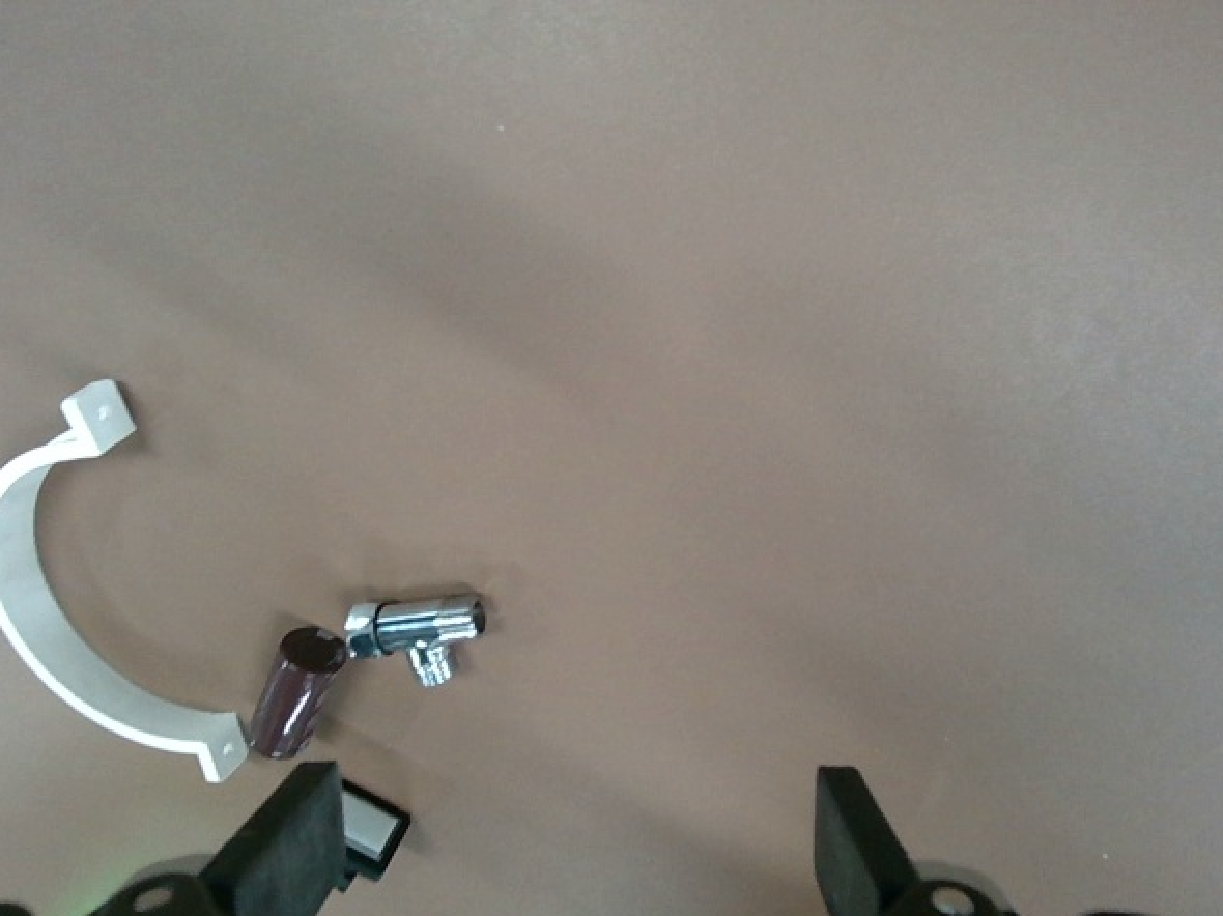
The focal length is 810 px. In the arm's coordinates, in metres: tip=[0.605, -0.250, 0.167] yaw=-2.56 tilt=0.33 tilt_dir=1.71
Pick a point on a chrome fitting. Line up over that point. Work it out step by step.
Chrome fitting: pixel (425, 624)
Where the gripper would land: (663, 500)
Gap right in the picture ≈ -0.101 m
Gap up in the picture ≈ -0.054 m
Picture right, in the arm's axes = (cos(yaw), sin(yaw)) = (cos(-2.56), sin(-2.56)) = (-0.836, -0.549)
Picture up, in the arm's axes = (-sin(yaw), cos(yaw)) = (0.549, -0.836)
Move = gap right × picture right + gap up × picture up = -0.101 × (-0.836, -0.549) + (-0.054) × (0.549, -0.836) = (0.055, 0.101) m
Goal = tip + move = (0.605, -0.250) + (0.055, 0.101) = (0.660, -0.149) m
Distance to move = √(0.055² + 0.101²) = 0.115 m
Lined up already (within 0.02 m)? 0.115 ≥ 0.02, so no
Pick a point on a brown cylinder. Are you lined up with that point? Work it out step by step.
Brown cylinder: pixel (291, 695)
Where the gripper would land: (663, 500)
Gap right in the picture ≈ -0.166 m
Gap up in the picture ≈ -0.091 m
Picture right, in the arm's axes = (cos(yaw), sin(yaw)) = (cos(-2.56), sin(-2.56)) = (-0.836, -0.549)
Picture up, in the arm's axes = (-sin(yaw), cos(yaw)) = (0.549, -0.836)
Move = gap right × picture right + gap up × picture up = -0.166 × (-0.836, -0.549) + (-0.091) × (0.549, -0.836) = (0.089, 0.167) m
Goal = tip + move = (0.605, -0.250) + (0.089, 0.167) = (0.694, -0.083) m
Distance to move = √(0.089² + 0.167²) = 0.189 m
Lined up (within 0.02 m)? 0.189 ≥ 0.02, so no
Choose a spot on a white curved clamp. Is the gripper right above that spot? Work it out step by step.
White curved clamp: pixel (44, 624)
Where the gripper would land: (663, 500)
Gap right in the picture ≈ -0.306 m
Gap up in the picture ≈ -0.075 m
Picture right, in the arm's axes = (cos(yaw), sin(yaw)) = (cos(-2.56), sin(-2.56)) = (-0.836, -0.549)
Picture up, in the arm's axes = (-sin(yaw), cos(yaw)) = (0.549, -0.836)
Move = gap right × picture right + gap up × picture up = -0.306 × (-0.836, -0.549) + (-0.075) × (0.549, -0.836) = (0.215, 0.231) m
Goal = tip + move = (0.605, -0.250) + (0.215, 0.231) = (0.820, -0.019) m
Distance to move = √(0.215² + 0.231²) = 0.316 m
Lined up (within 0.02 m)? 0.316 ≥ 0.02, so no
